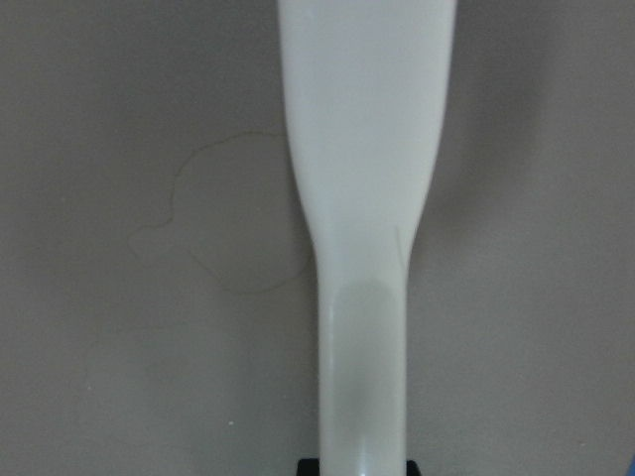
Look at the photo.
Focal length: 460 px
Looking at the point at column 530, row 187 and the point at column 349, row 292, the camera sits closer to the point at column 349, row 292.
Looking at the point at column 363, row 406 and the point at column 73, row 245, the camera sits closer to the point at column 363, row 406.
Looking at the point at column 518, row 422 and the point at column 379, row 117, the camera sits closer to the point at column 379, row 117.
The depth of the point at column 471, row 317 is twenty centimetres.
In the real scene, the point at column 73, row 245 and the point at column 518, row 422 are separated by twenty-two centimetres, point to point.
